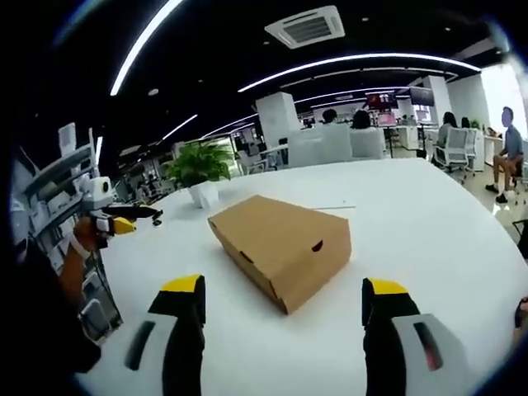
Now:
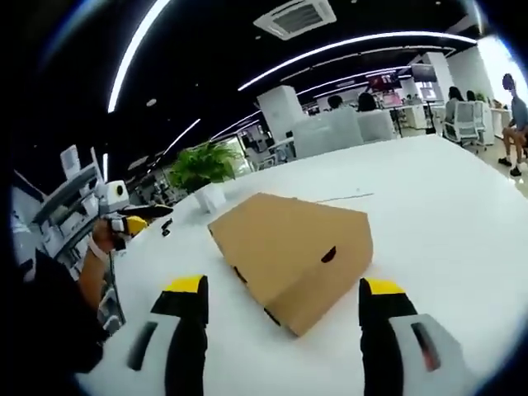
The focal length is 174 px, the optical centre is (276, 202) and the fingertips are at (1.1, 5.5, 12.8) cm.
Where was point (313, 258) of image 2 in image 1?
[305, 246]
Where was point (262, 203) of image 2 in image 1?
[261, 204]
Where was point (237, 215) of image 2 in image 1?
[238, 211]
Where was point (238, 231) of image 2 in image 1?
[240, 225]
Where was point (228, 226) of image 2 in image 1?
[231, 219]
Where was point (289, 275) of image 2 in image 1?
[288, 257]
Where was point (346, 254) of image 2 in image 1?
[330, 248]
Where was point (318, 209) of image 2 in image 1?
[310, 213]
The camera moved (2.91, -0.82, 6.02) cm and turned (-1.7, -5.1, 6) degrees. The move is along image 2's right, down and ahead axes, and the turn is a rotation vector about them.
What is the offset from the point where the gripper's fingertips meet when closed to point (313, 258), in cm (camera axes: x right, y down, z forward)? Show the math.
Match in image 1: (305, 246)
Lens distortion: too large to triangulate
Depth by eye ≈ 16.6 cm
Right of the camera ≈ 3.7 cm
Down from the camera ≈ 5.7 cm
From the fingertips = (right, down, depth) - fingertips = (3.7, 5.7, 16.6) - (1.1, 5.5, 12.8) = (2.6, 0.2, 3.8) cm
Is that point where the fingertips would close? no
